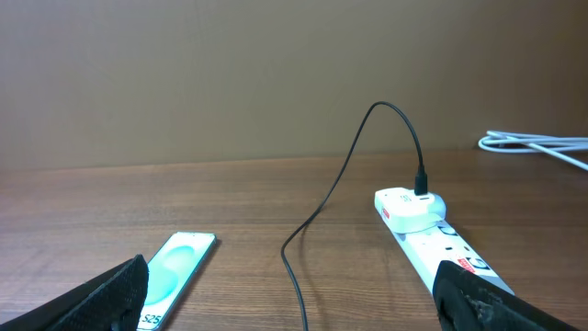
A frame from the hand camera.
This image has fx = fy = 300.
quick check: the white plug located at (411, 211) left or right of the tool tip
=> right
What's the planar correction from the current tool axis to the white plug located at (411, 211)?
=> 13.6 cm right, 12.0 cm down
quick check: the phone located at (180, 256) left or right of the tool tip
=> left
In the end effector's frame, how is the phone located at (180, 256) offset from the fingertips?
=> 14.3 cm left, 19.2 cm down, 22.4 cm forward
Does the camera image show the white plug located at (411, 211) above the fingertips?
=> yes
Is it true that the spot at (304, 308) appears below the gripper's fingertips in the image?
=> yes
